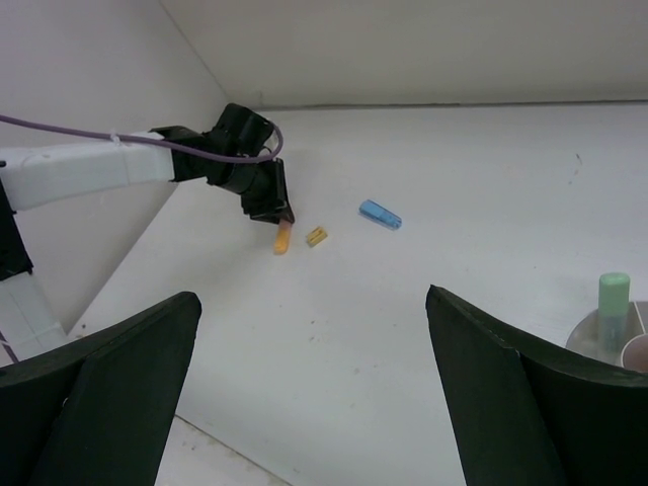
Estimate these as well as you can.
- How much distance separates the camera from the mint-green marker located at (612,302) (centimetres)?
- around 36.3 centimetres
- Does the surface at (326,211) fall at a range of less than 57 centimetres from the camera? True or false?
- false
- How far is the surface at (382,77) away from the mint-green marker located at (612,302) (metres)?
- around 0.628 metres
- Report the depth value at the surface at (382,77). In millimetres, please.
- around 825 millimetres
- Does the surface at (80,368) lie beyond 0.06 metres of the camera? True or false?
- true
